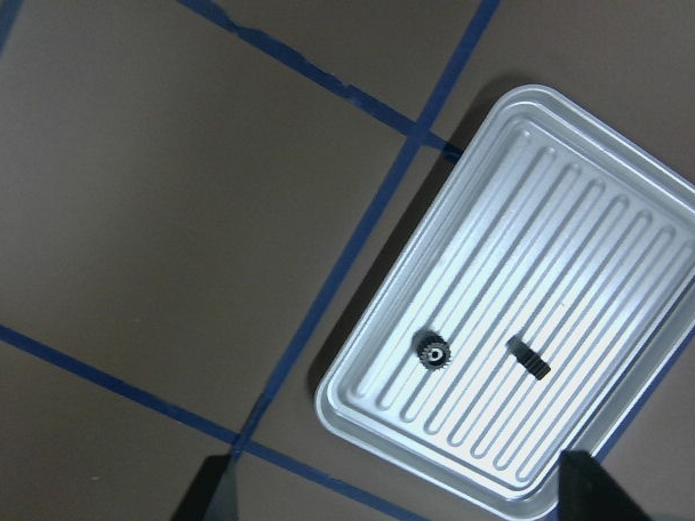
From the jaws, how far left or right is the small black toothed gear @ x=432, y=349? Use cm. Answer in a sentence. The lateral move that lines the hand up with the small black toothed gear @ x=432, y=349 is 3.9 cm right.
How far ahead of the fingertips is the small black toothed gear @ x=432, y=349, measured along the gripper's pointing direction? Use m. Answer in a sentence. The approach-axis offset between the TCP and the small black toothed gear @ x=432, y=349 is 0.189 m.
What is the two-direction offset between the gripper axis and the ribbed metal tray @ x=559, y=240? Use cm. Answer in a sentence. The sideways and vertical offset from the gripper's axis to the ribbed metal tray @ x=559, y=240 is 12.1 cm right and 5.9 cm up.
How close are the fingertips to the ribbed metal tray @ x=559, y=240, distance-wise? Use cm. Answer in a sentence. The gap from the gripper tips to the ribbed metal tray @ x=559, y=240 is around 23.8 cm.
